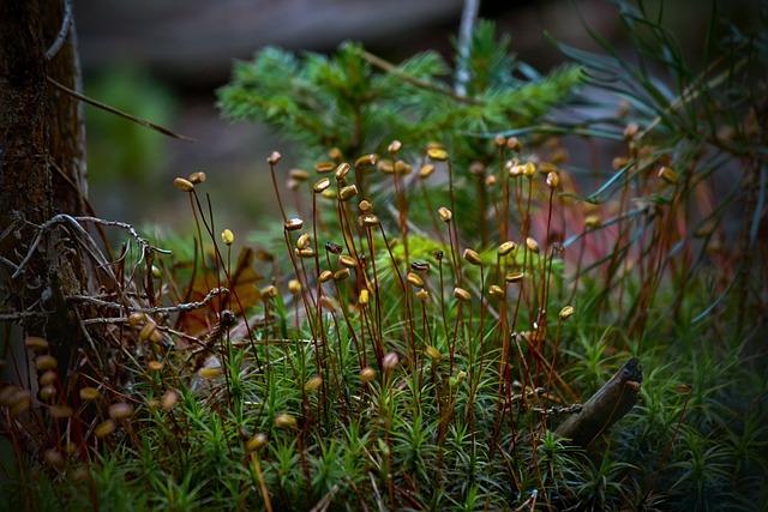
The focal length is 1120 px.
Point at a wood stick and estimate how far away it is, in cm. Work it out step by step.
Location: (605, 405)
Edges: (570, 441), (642, 367)
Span in the image = sqrt((642 - 570)^2 + (441 - 367)^2) = 103 px
Real span: about 3.2 cm
Distance from the camera = focal length * real span / span in the image = 1120 * 3.2 / 103 = 34.8 cm
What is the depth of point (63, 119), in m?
0.382
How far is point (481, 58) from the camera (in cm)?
48.8
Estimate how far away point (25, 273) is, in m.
0.336
